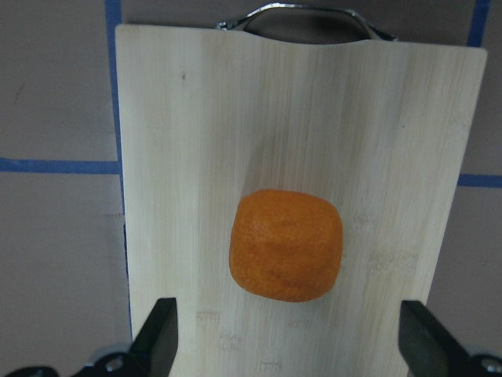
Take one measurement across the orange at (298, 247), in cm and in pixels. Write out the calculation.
Real size ≈ 6.4 cm
Opposite edges: (231, 239), (341, 252)
Apparent size = √((341 - 231)² + (252 - 239)²) = 111 px
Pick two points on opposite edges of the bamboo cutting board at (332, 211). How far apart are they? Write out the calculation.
Real size ≈ 23.2 cm
Opposite edges: (125, 198), (446, 219)
Apparent size = √((446 - 125)² + (219 - 198)²) = 322 px
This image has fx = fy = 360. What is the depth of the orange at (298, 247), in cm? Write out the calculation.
Distance from the camera = focal length × real size / apparent size = 360 × 6.4 / 111 = 20.8 cm
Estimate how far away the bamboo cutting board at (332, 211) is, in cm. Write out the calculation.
Distance from the camera = focal length × real size / apparent size = 360 × 23.2 / 322 = 25.9 cm
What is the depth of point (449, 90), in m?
0.24
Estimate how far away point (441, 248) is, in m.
0.29
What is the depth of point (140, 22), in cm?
22.7
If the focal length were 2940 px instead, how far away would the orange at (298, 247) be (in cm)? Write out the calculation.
Distance from the camera = focal length × real size / apparent size = 2940 × 6.4 / 111 = 169.5 cm
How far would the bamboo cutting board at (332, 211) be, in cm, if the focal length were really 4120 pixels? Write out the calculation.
Distance from the camera = focal length × real size / apparent size = 4120 × 23.2 / 322 = 296.8 cm
